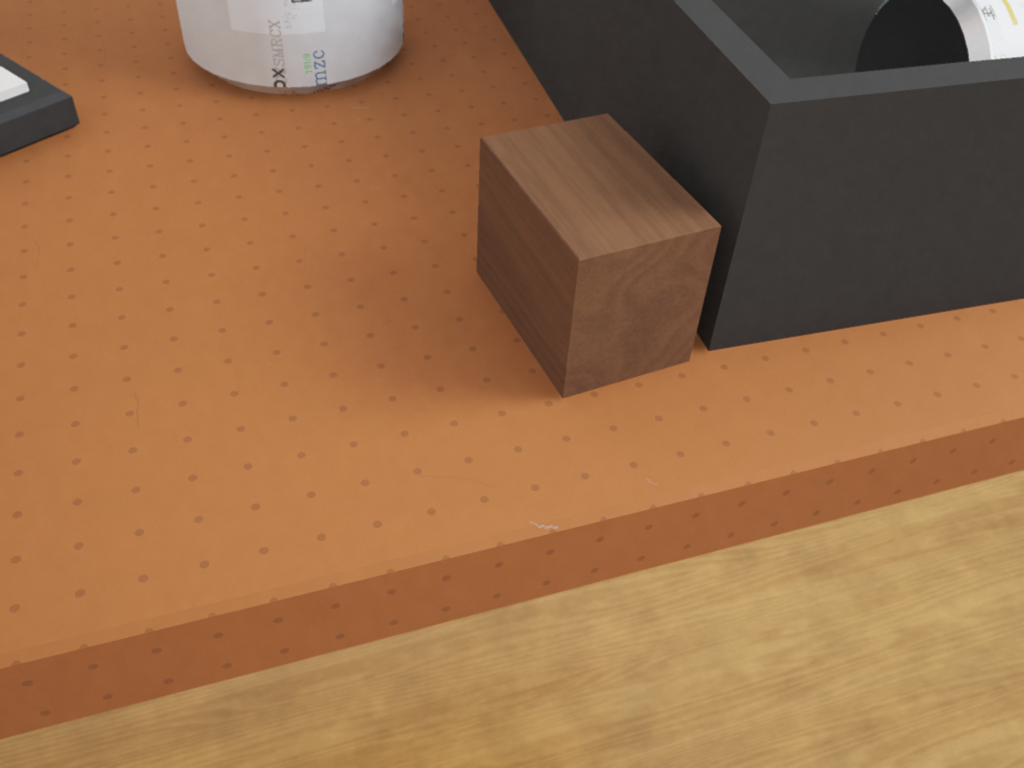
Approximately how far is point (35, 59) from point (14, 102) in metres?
0.06

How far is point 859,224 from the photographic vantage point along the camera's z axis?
9.99 inches

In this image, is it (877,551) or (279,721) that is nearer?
(279,721)

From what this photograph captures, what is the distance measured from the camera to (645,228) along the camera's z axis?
0.766 feet

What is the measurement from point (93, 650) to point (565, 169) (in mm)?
157

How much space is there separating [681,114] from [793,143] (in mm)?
44

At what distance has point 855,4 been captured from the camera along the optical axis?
44.0cm

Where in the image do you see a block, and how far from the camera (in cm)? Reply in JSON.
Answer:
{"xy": [591, 251], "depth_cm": 22.6}

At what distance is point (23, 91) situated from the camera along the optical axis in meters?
0.33

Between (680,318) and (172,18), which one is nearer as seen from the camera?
(680,318)

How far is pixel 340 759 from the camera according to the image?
1.13 meters

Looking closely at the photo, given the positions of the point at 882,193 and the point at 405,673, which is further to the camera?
the point at 405,673

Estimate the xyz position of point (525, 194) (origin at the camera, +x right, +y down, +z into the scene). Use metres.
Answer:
(0.003, -0.047, 0.242)

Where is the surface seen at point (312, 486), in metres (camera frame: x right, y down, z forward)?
(-0.047, 0.024, 0.230)

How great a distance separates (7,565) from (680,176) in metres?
0.19

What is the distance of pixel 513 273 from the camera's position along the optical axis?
26.4cm

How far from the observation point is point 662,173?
252 millimetres

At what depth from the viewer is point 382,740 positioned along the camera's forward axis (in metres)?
1.15
